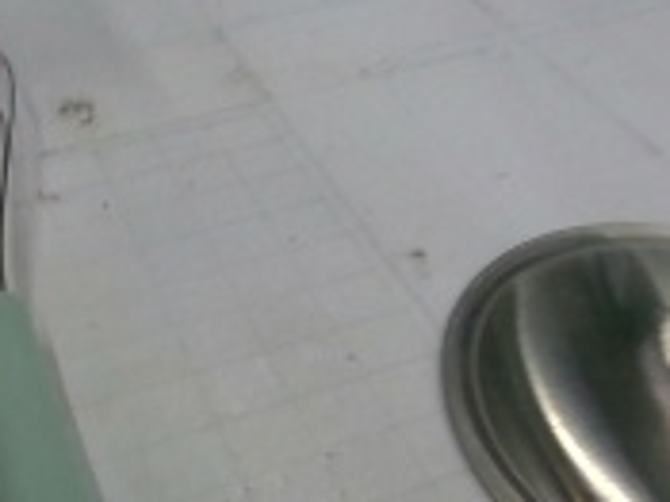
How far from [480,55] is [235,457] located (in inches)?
9.36

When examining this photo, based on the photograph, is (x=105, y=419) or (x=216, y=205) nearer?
(x=105, y=419)

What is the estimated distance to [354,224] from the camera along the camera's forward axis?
1.003 ft

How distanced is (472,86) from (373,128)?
2.15 inches

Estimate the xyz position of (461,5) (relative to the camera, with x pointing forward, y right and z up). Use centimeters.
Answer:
(42.7, 6.0, 12.0)

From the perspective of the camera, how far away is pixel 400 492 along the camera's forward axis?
0.23m

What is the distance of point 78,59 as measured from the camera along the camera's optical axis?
0.37 m

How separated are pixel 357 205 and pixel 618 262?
8.9 cm

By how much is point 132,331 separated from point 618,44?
27.0 cm

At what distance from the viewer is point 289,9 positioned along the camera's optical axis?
16.33 inches

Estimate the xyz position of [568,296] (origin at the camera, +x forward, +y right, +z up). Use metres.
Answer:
(0.276, 0.072, -0.015)

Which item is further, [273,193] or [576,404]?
[273,193]

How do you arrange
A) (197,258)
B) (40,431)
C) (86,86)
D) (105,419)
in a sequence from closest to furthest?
1. (40,431)
2. (105,419)
3. (197,258)
4. (86,86)

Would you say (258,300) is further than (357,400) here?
Yes

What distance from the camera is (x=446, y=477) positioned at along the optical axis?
9.18 inches

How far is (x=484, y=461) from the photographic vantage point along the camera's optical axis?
0.770 ft

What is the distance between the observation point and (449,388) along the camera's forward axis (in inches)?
9.93

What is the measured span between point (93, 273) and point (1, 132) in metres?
0.10

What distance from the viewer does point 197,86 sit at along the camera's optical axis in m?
0.36

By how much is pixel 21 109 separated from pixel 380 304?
7.08 inches

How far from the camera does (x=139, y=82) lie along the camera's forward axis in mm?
362

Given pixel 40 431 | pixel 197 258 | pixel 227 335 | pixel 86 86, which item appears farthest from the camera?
pixel 86 86

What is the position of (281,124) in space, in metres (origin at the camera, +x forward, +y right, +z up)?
(0.347, -0.023, 0.052)
